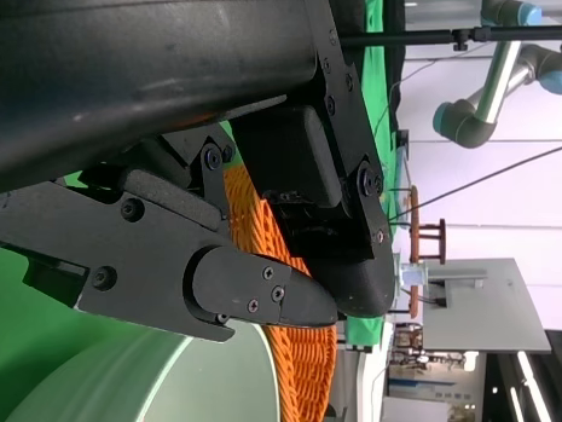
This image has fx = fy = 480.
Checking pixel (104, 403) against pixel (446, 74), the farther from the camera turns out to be pixel (446, 74).
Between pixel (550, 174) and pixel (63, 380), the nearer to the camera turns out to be pixel (63, 380).
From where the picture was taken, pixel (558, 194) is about 6.6ft away.
